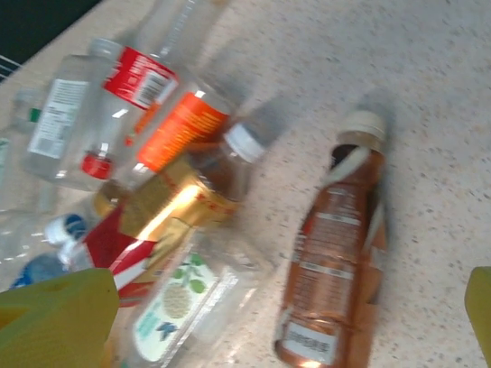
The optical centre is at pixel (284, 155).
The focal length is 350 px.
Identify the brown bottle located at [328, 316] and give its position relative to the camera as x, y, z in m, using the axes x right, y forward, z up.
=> (0.023, 0.186, -0.085)
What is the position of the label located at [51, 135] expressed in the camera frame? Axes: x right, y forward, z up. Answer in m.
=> (-0.242, 0.365, 0.020)
